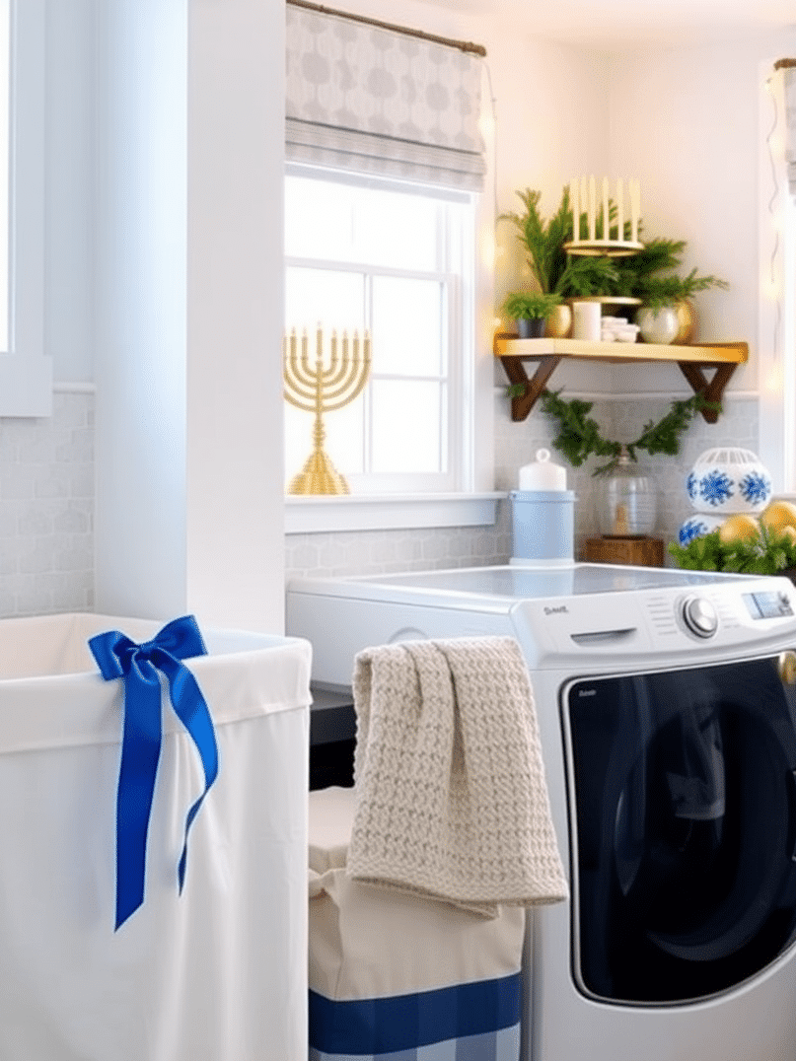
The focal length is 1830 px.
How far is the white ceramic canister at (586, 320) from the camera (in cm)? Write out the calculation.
Edge pixels: (586, 299), (586, 341)
Real span: about 10.0 cm
Span in the image = 341 - 299 = 42 px
Depth = focal length * real span / span in the image = 1830 * 10.0 / 42 = 435.7 cm
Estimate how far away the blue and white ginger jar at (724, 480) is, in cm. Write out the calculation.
Edge pixels: (686, 480), (771, 480)
Real span: about 20.2 cm
Span in the image = 771 - 686 = 85 px
Depth = focal length * real span / span in the image = 1830 * 20.2 / 85 = 434.9 cm
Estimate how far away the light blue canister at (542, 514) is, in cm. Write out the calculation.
Edge pixels: (542, 448), (543, 565)
Real span: about 26.4 cm
Span in the image = sqrt((543 - 542)^2 + (565 - 448)^2) = 117 px
Depth = focal length * real span / span in the image = 1830 * 26.4 / 117 = 412.9 cm
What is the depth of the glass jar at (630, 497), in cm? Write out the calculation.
Edge pixels: (625, 447), (625, 536)
Real span: about 22.4 cm
Span in the image = 536 - 447 = 89 px
Depth = focal length * real span / span in the image = 1830 * 22.4 / 89 = 460.6 cm
